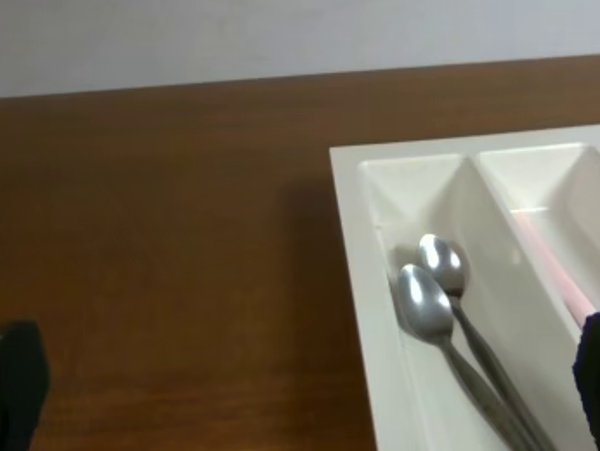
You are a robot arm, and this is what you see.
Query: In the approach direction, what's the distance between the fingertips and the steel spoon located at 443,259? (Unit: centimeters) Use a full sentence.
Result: Ignoring sideways offset, the steel spoon located at 443,259 is ahead of the fingertips along the gripper's pointing direction by 19.1cm.
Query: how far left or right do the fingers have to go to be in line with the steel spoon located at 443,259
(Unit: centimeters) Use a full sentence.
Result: The left/right displacement of the steel spoon located at 443,259 relative to the tool tip is 7.4cm right.
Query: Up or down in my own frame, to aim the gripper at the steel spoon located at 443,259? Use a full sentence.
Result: In the gripper's own frame, the vertical direction toward the steel spoon located at 443,259 is down.
